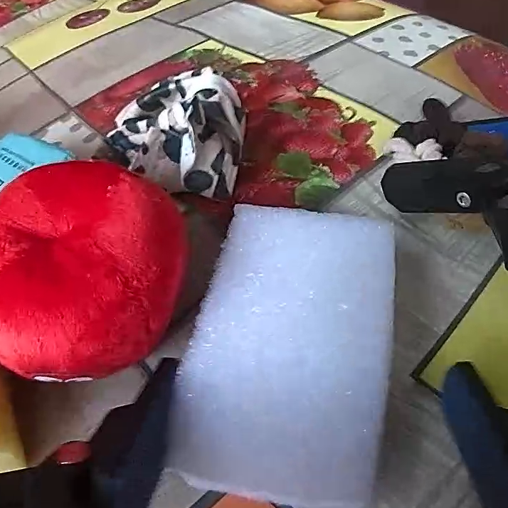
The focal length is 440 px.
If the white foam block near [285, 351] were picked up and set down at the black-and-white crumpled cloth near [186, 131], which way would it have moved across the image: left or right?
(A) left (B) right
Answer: (A)
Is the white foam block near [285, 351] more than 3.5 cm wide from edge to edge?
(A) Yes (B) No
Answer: (A)
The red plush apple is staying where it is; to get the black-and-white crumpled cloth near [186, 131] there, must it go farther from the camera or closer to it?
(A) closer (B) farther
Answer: (A)
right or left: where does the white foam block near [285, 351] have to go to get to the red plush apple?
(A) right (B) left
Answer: (B)
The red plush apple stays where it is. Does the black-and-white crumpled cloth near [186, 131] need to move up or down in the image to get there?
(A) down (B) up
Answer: (A)
